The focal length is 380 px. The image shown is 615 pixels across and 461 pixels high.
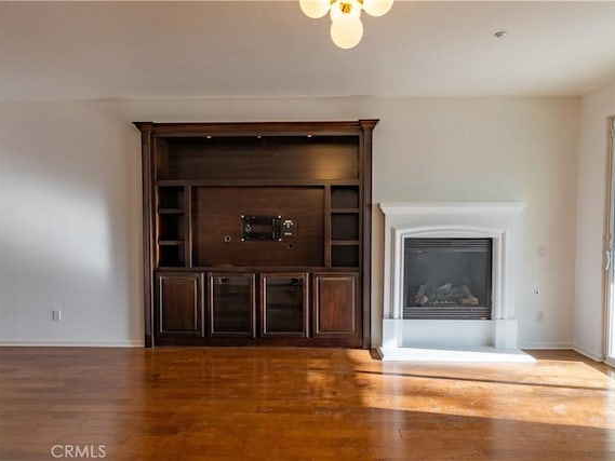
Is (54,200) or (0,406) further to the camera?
(54,200)

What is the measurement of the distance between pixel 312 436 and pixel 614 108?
12.5 feet

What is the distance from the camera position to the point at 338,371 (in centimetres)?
334

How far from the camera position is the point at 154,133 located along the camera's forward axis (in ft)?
13.0

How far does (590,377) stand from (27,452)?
13.8 feet

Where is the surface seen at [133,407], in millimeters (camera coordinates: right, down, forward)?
(-1250, 1274, 2719)

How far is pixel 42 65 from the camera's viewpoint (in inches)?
123

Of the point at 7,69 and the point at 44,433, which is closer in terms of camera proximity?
the point at 44,433

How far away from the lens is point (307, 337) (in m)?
3.99

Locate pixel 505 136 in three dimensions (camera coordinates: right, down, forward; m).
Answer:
(2.07, -0.99, 3.97)

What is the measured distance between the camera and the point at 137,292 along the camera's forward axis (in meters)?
4.12

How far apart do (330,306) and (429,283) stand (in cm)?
110

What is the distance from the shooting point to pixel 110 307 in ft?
13.5

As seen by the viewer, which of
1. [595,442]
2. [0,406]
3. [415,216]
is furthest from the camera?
[415,216]

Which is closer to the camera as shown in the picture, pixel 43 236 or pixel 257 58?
pixel 257 58

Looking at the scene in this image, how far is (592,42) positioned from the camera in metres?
2.71

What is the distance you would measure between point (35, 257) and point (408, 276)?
4038 millimetres

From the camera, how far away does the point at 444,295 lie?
4.05 metres

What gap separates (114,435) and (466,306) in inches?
132

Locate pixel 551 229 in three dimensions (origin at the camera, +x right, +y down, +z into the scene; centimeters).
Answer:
(258, -1, 399)

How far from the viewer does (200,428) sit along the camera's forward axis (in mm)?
2445

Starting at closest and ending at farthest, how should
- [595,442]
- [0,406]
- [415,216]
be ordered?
[595,442] < [0,406] < [415,216]

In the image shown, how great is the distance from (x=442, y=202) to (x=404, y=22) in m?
2.01
